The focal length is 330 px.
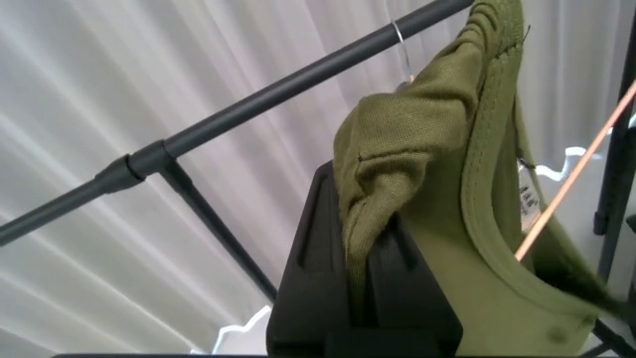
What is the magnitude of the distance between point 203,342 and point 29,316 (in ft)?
2.09

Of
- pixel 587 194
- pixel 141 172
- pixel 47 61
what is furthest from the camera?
pixel 587 194

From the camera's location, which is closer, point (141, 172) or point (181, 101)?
point (141, 172)

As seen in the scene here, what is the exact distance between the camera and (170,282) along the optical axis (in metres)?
1.21

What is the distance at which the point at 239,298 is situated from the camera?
137.5 cm

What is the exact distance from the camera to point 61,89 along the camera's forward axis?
0.82m

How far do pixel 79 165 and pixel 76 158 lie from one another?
21 millimetres

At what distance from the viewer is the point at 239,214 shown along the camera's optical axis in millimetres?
1181

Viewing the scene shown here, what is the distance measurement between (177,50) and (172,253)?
2.240ft

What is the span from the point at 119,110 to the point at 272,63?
1.457 ft

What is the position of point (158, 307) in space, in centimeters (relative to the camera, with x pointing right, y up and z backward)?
(-59.5, -49.0, -125.1)

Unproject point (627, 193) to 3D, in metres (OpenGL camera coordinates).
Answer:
(0.651, -0.024, -0.654)

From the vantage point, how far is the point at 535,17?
1065 millimetres

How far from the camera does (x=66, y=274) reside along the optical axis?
105.0cm

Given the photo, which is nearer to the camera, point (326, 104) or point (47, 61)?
point (47, 61)

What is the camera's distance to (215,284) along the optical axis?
1.29m

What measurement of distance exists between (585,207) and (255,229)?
1318 millimetres

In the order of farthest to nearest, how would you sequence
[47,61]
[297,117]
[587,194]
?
[587,194] > [297,117] > [47,61]

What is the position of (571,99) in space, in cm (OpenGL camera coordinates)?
(106.7, 33.5, -130.1)

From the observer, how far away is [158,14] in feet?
2.66

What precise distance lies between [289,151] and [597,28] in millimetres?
1192

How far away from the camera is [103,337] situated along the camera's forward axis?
4.048ft

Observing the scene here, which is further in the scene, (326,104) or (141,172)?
(326,104)
